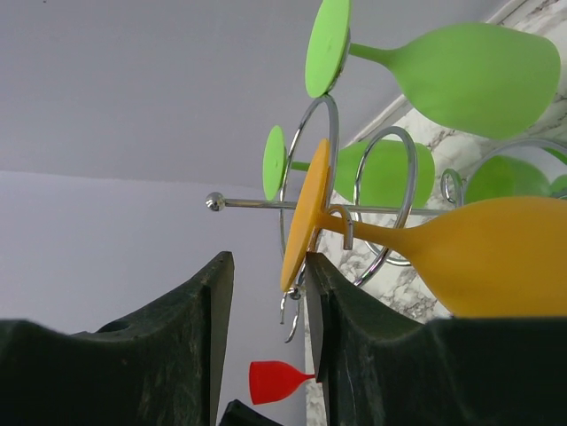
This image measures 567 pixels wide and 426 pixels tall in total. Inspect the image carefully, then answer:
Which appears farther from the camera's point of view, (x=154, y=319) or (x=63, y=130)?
(x=63, y=130)

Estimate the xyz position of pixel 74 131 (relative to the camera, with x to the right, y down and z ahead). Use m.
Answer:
(-0.408, -0.160, 0.670)

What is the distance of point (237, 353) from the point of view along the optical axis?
0.88 m

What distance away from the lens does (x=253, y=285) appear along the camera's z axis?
3.074 feet

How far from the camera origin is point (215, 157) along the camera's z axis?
80.4cm

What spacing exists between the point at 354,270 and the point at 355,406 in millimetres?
620

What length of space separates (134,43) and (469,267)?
478mm

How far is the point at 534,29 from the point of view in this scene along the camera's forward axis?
0.35 meters

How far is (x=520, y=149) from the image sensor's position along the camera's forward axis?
33.3 centimetres

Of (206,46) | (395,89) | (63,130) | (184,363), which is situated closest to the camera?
(184,363)

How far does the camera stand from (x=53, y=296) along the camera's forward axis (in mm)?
804

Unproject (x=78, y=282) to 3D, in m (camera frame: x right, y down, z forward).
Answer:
(-0.494, 0.162, 0.825)

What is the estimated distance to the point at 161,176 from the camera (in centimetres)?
90.3

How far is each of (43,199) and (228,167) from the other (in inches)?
18.12

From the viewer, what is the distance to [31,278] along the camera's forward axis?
0.80 m

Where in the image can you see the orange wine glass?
(478,257)

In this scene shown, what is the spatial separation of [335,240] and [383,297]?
21.6cm

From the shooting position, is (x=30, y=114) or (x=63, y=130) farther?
(x=63, y=130)
